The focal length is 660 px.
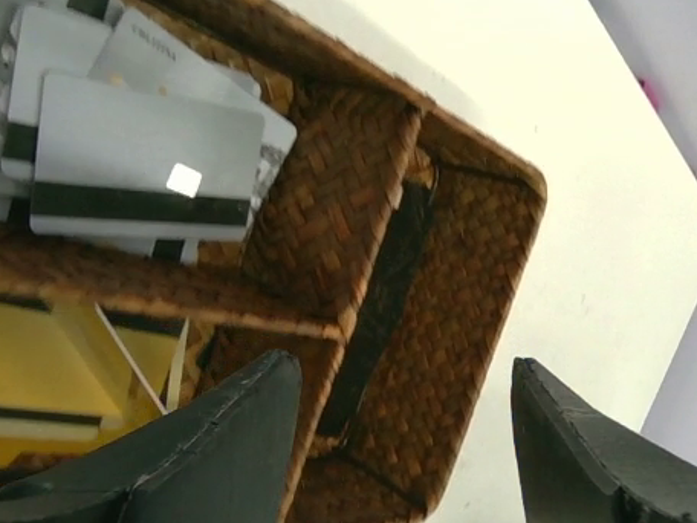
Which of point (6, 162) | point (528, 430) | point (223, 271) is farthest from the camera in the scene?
point (223, 271)

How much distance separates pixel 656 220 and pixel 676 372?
0.267 meters

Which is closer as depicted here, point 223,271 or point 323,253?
point 323,253

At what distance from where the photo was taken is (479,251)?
34.8cm

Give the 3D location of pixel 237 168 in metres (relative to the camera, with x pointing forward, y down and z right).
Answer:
(0.281, -0.038, -0.044)

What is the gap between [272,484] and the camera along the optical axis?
0.419ft

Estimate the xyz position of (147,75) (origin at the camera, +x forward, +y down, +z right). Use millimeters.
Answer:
(247, -65, -70)

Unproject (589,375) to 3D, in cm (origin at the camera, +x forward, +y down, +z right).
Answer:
(59.6, 10.7, 22.7)

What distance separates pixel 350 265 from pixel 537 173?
0.113m

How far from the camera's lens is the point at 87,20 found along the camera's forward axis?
231 millimetres

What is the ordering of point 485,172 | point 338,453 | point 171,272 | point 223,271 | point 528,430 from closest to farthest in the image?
point 528,430 < point 171,272 < point 223,271 < point 485,172 < point 338,453

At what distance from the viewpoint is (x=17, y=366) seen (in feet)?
0.814

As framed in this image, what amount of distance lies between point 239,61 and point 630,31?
31.7 cm

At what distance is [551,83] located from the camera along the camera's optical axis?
42.8 centimetres

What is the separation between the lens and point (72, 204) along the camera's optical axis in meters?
0.243

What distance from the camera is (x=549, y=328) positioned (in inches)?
20.52

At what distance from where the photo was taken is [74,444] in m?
0.273

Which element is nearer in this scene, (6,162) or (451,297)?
(6,162)

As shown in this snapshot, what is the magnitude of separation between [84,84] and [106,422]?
13.1 centimetres

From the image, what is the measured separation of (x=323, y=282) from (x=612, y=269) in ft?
1.245

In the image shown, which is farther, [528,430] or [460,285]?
[460,285]

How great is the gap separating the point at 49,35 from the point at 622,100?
0.410m

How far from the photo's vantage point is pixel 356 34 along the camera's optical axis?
32.2cm
